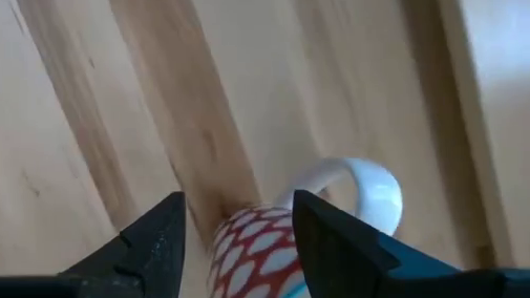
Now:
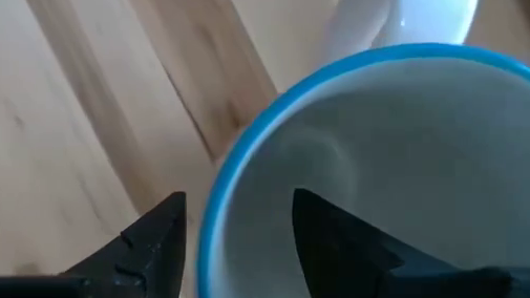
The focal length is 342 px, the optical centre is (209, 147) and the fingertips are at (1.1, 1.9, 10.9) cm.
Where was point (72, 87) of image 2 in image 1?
[88, 167]
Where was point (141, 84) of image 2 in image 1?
[148, 170]
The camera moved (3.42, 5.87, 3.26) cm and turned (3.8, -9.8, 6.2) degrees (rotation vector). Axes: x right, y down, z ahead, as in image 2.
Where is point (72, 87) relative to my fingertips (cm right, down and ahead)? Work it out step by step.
Same point in image 1: (88, 167)
Lens distortion: small
Corrected for the turn = (88, 167) rotated by (-3.8, 9.8, -6.2) degrees = (154, 198)
Disparity in y = 198 - 87 = 111 px
Pixels from centre = 198 - 147 = 51 px
Depth = (focal length * move down - pixels from centre * move ahead) / disparity = (342 * 5.87 - 51 * 3.26) / 111 = (2007.54 - 166.26) / 111 = 1841.28 / 111 = 16.6 cm
Right of the camera = (x - centre x) * depth / focal length = (72 - 209) * 16.6 / 342 = -6.6 cm
Down from the camera = (y - centre y) * depth / focal length = (87 - 147) * 16.6 / 342 = -2.9 cm
Offset = (right, down, depth) - fingertips = (-6.6, -2.9, 16.6) - (1.1, 1.9, 10.9) = (-7.7, -4.8, 5.7) cm
Between the fingers? no
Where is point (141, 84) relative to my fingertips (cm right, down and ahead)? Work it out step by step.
Same point in image 1: (148, 170)
Lens distortion: small
Corrected for the turn = (148, 170) rotated by (-3.8, 9.8, -6.2) degrees = (211, 196)
Disparity in y = 196 - 84 = 112 px
Pixels from centre = 196 - 147 = 49 px
Depth = (focal length * move down - pixels from centre * move ahead) / disparity = (342 * 5.87 - 49 * 3.26) / 112 = (2007.54 - 159.74) / 112 = 1847.8 / 112 = 16.5 cm
Right of the camera = (x - centre x) * depth / focal length = (141 - 209) * 16.5 / 342 = -3.3 cm
Down from the camera = (y - centre y) * depth / focal length = (84 - 147) * 16.5 / 342 = -3.0 cm
Offset = (right, down, depth) - fingertips = (-3.3, -3.0, 16.5) - (1.1, 1.9, 10.9) = (-4.4, -4.9, 5.6) cm
Between the fingers? no
